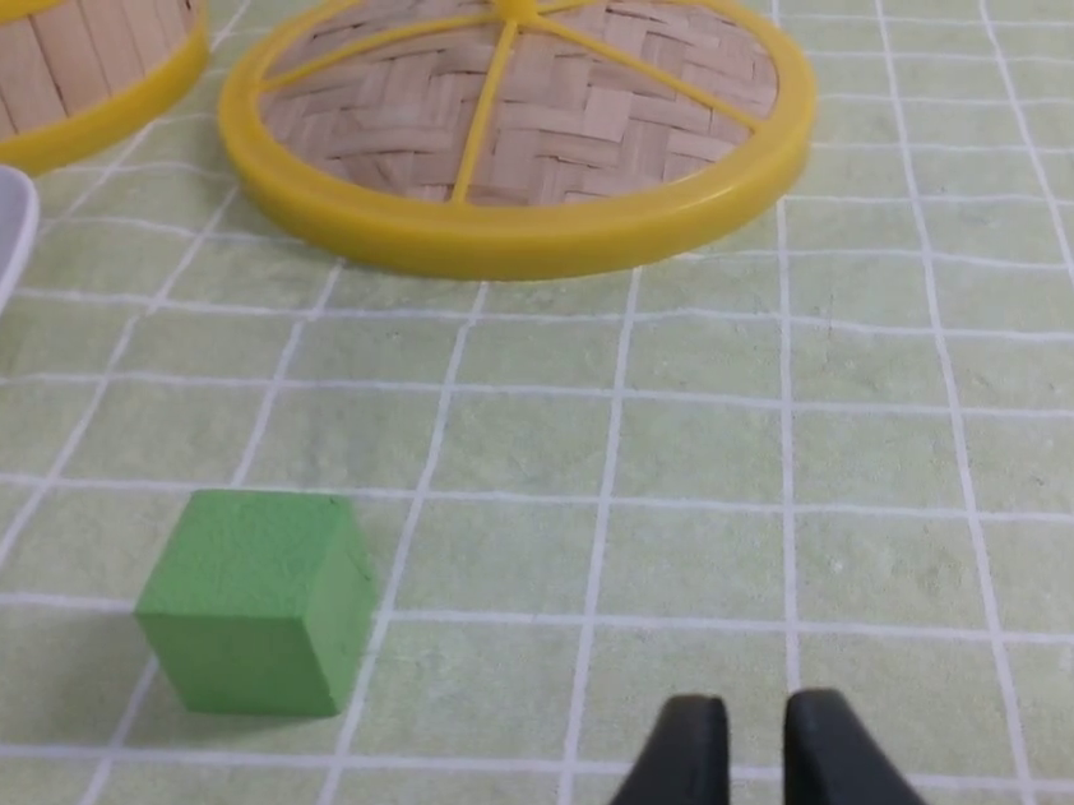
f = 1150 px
Input: Tell me the width of the green cube seen at 258,595 in the real world.
Output: 5.0 cm
Input: Estimate the camera's range to the green cube seen at 258,595.
Output: 23.4 cm
